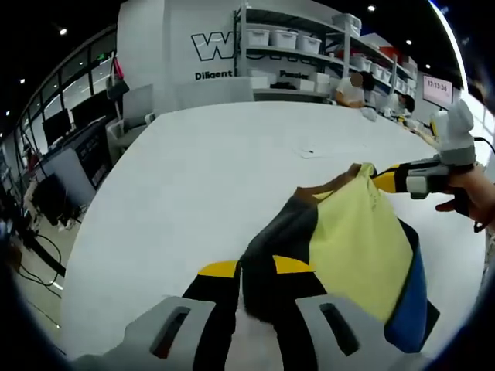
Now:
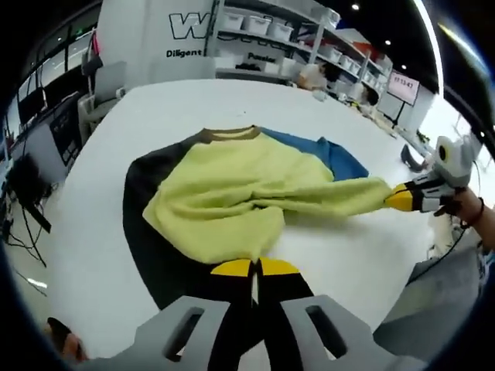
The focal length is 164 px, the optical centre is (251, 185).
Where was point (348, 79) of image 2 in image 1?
[382, 90]
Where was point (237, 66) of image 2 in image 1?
[271, 86]
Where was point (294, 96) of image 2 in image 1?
[347, 118]
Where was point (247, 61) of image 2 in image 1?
[281, 79]
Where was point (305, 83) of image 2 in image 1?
[342, 98]
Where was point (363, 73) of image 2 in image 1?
[395, 80]
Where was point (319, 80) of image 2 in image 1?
[356, 95]
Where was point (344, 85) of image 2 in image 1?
[379, 96]
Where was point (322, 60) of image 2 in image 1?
[353, 71]
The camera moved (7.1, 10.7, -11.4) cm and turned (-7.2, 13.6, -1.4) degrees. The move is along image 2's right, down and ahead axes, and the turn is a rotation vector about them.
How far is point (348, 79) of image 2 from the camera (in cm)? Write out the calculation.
Same point in image 1: (382, 90)
Lens distortion: too large to triangulate
Estimated depth ≈ 278.0 cm
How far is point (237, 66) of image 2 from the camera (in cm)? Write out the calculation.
Same point in image 1: (271, 86)
Lens distortion: too large to triangulate
Estimated depth ≈ 177.2 cm
